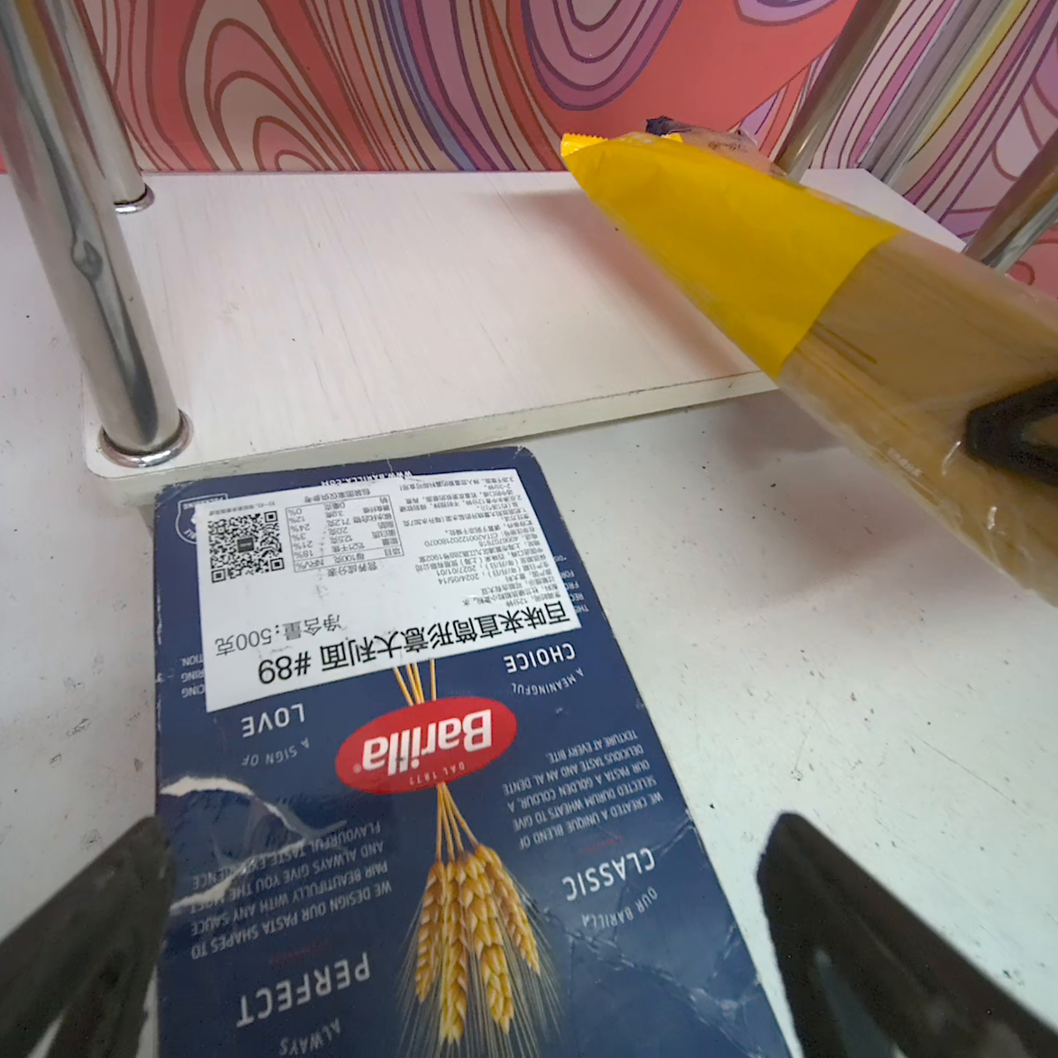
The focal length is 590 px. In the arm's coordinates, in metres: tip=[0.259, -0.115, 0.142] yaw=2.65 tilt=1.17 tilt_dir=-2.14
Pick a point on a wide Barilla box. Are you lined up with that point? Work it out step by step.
Wide Barilla box: at (450, 883)
Going straight down, the gripper lands at: (415, 917)
Error right in the picture ≈ 0.008 m
Error up in the picture ≈ 0.006 m
Picture right, in the arm's axes = (cos(yaw), sin(yaw)) = (cos(2.65), sin(2.65)) = (-0.882, 0.472)
Picture up, in the arm's axes = (-sin(yaw), cos(yaw)) = (-0.472, -0.882)
Move = error right × picture right + error up × picture up = 0.008 × (-0.882, 0.472) + 0.006 × (-0.472, -0.882) = (-0.010, -0.002) m
Goal = tip + move = (0.259, -0.115) + (-0.010, -0.002) = (0.249, -0.117) m
Distance to move = √((-0.010)² + (-0.002)²) = 0.010 m
Lined up (within 0.02 m)? 0.010 < 0.02, so yes
